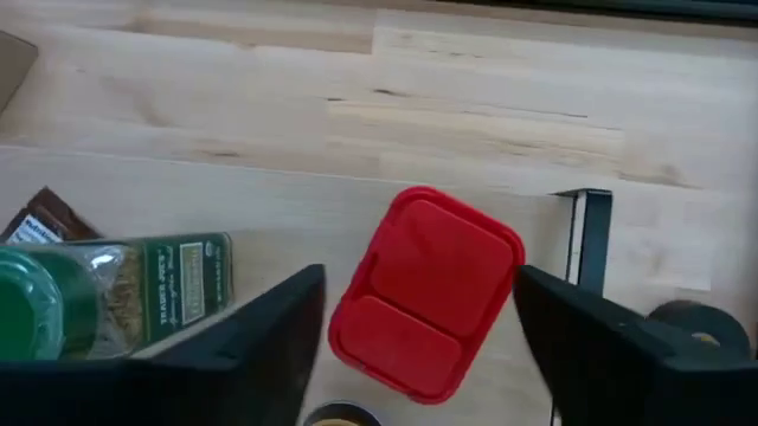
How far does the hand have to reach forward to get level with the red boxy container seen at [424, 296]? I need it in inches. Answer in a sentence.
Depth-wise, along the approach, the red boxy container seen at [424, 296] lies in front of the fingers by 0.5in.

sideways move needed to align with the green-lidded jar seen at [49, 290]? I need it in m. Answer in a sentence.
The sideways correction needed to align the end effector with the green-lidded jar seen at [49, 290] is 0.107m left.

